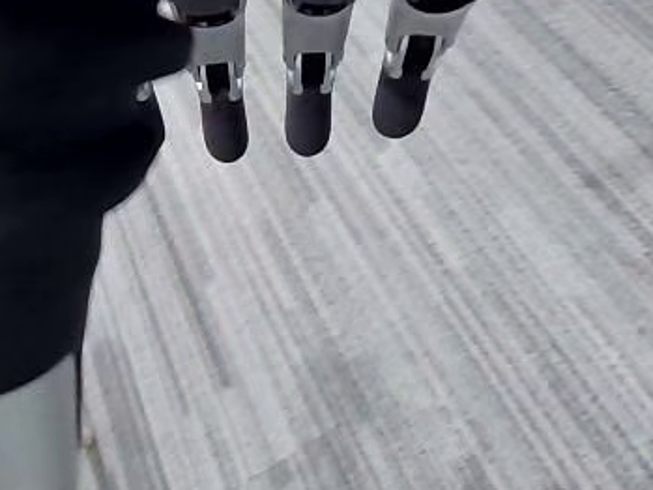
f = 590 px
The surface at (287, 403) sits 67 cm from the camera.
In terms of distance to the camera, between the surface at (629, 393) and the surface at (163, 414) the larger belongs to the surface at (163, 414).
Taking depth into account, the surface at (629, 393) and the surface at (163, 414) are 49 cm apart.
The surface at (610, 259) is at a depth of 64 cm.
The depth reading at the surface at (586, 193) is 67 cm.
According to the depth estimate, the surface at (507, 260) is 66 cm from the camera.
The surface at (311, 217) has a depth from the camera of 74 cm.
